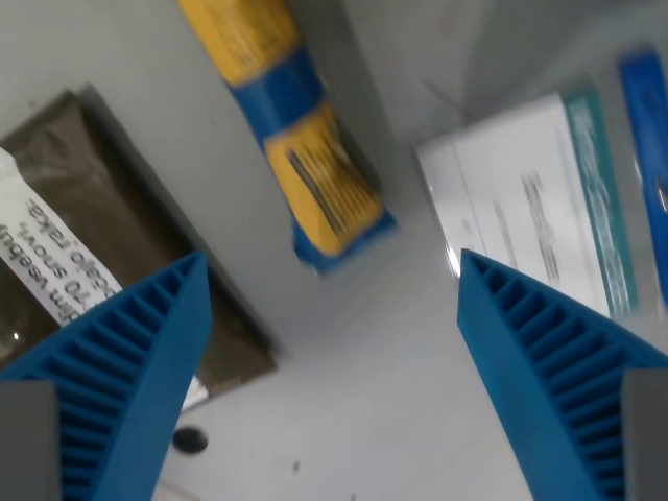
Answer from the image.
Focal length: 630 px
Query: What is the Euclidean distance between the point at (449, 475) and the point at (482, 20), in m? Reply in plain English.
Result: As the crow flies, the point at (449, 475) to the point at (482, 20) is 0.218 m.
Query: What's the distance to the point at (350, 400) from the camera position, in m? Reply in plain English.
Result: The point at (350, 400) has a depth from the camera of 0.306 m.
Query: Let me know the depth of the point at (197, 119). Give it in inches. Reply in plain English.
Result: The point at (197, 119) has a depth from the camera of 9.9 in.
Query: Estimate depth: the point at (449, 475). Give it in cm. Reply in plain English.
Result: From where the picture was taken, the point at (449, 475) is about 32.4 cm away.
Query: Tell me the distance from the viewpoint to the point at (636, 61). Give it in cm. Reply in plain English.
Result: The distance from the camera to the point at (636, 61) is 24.2 cm.
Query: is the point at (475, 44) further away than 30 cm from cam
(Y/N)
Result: N
